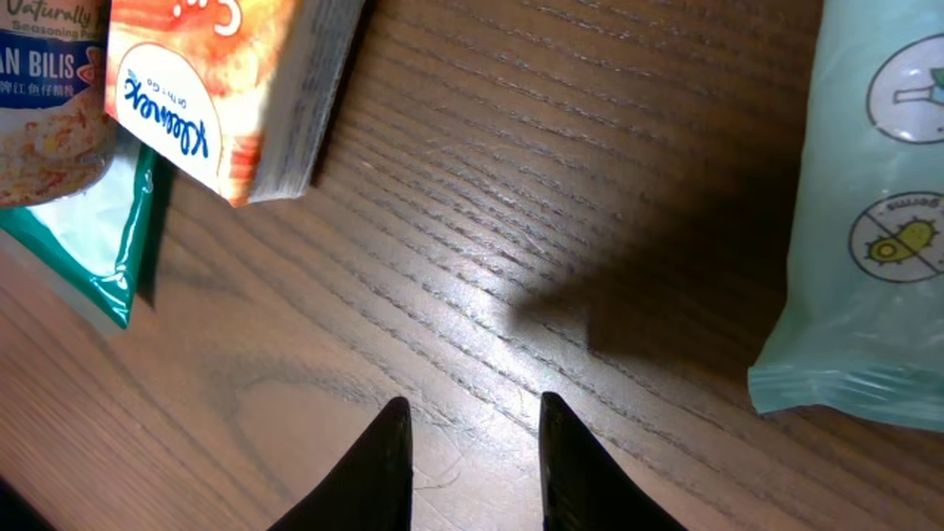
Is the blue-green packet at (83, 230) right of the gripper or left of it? Looks like left.
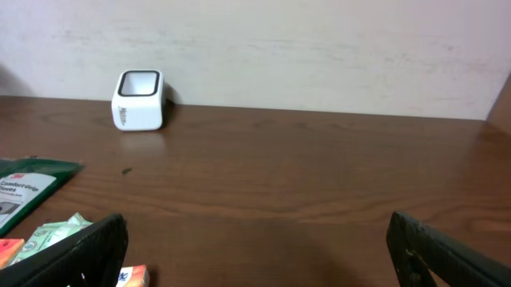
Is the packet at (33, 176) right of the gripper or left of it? Looks like left.
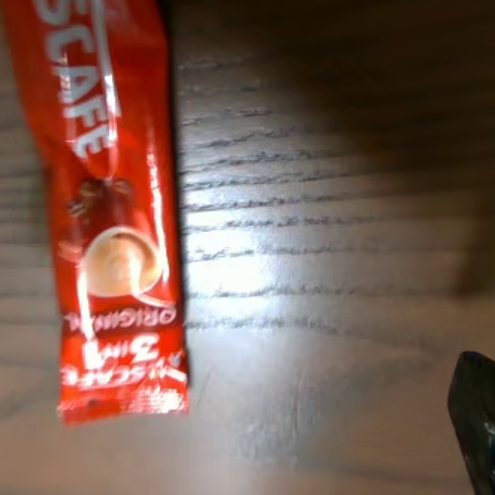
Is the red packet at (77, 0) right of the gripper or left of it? Looks like left.
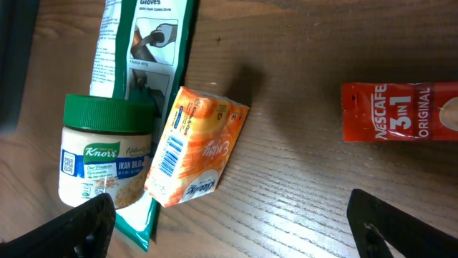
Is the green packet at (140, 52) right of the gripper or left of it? Looks like left.
